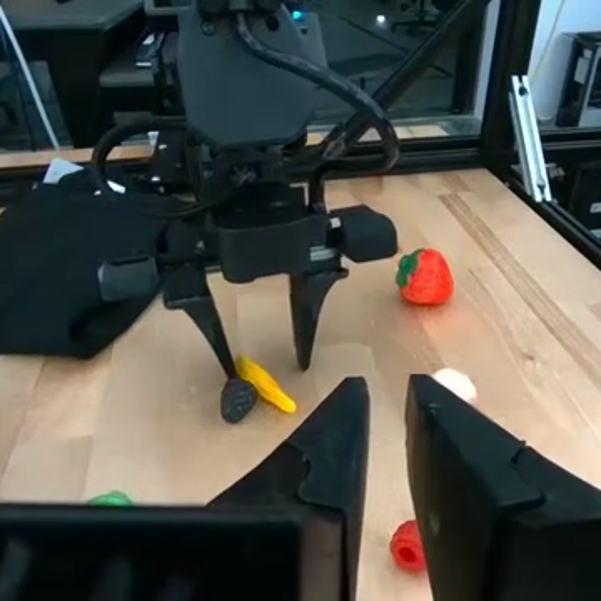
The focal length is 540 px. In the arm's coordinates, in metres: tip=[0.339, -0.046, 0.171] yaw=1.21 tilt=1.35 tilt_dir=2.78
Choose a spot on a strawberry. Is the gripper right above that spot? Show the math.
Strawberry: pixel (424, 276)
Spot straight below the gripper: below the image
Offset right in the image ≈ 0.057 m
Offset up in the image ≈ 0.288 m
Image right, in the arm's axes = (cos(yaw), sin(yaw)) = (cos(1.21), sin(1.21)) = (0.353, 0.936)
Image up, in the arm's axes = (-sin(yaw), cos(yaw)) = (-0.936, 0.353)
Move = offset right × image right + offset up × image up = 0.057 × (0.353, 0.936) + 0.288 × (-0.936, 0.353) = (-0.249, 0.155) m
Target = tip + move = (0.339, -0.046) + (-0.249, 0.155) = (0.090, 0.109) m
Length of the move = √((-0.249)² + 0.155²) = 0.293 m
Lined up (within 0.02 m)? 0.293 ≥ 0.02, so no
